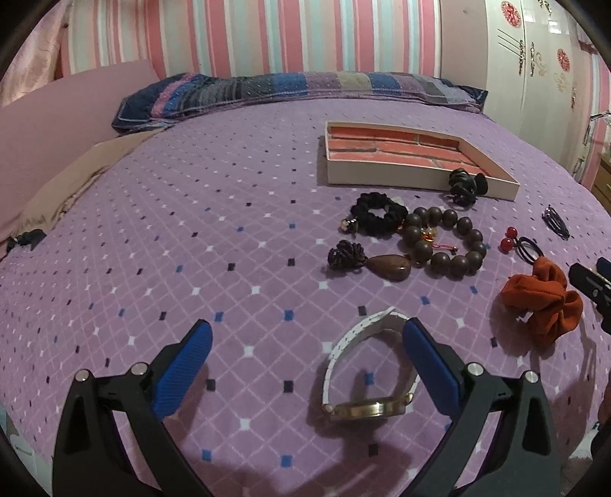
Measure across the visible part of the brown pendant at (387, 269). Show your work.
Actual size ≈ 2.1 cm
Edges: (387, 254), (387, 279)
Apparent size = 279 - 254 = 25 px
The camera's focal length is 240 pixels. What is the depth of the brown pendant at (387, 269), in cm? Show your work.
Depth = focal length * actual size / apparent size = 240 * 2.1 / 25 = 20.2 cm
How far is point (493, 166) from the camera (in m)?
0.33
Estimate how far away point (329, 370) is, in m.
0.12
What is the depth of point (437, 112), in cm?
79.6
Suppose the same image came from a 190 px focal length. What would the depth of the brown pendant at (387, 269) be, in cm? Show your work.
Depth = focal length * actual size / apparent size = 190 * 2.1 / 25 = 16.0 cm
